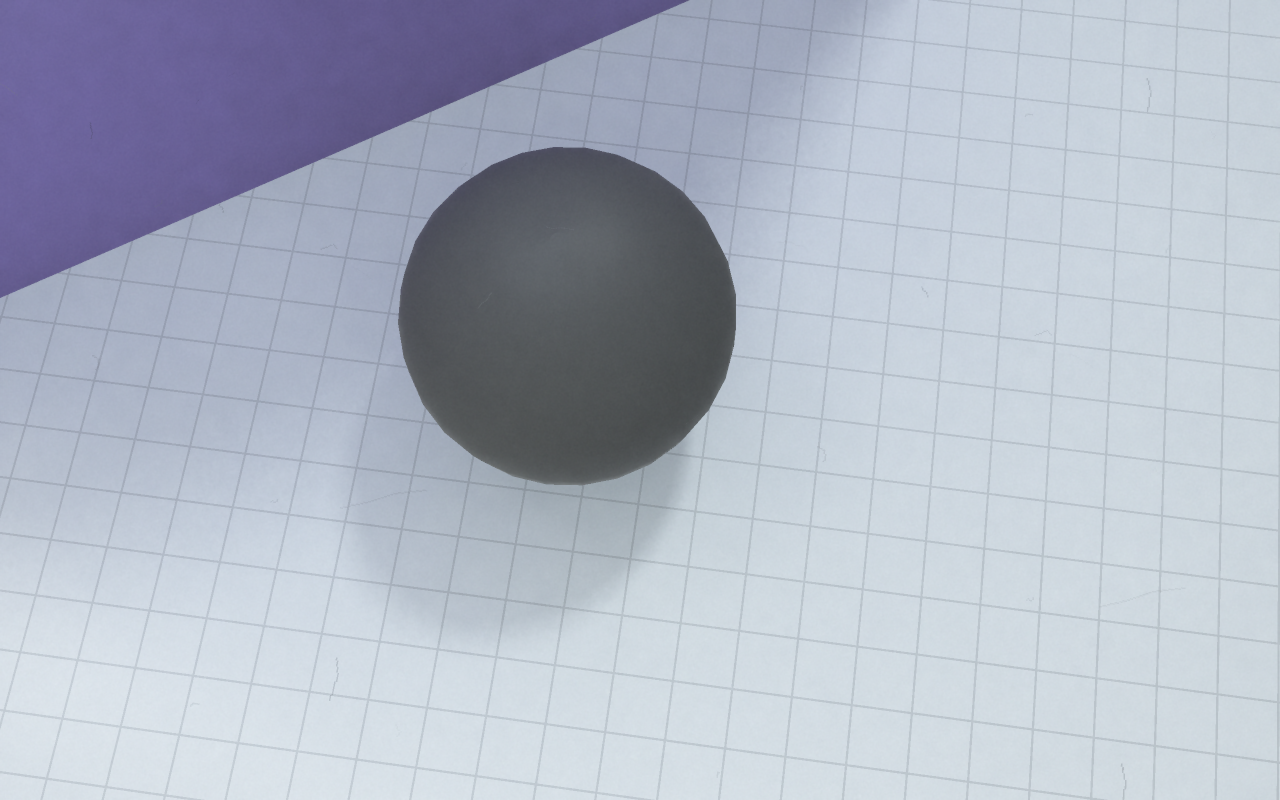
- the spot at (647, 190) depth: 0.327 meters
- distance camera to the ball seen at (567, 316): 0.312 meters
- the spot at (392, 291) distance from viewpoint: 0.385 meters
- depth reading for the spot at (220, 119): 0.366 meters
- the spot at (736, 393) depth value: 0.375 meters
- the spot at (26, 79) depth from viewpoint: 0.327 meters
- the spot at (367, 52) depth from viewpoint: 0.370 meters
- the spot at (635, 193) distance from lens: 0.324 meters
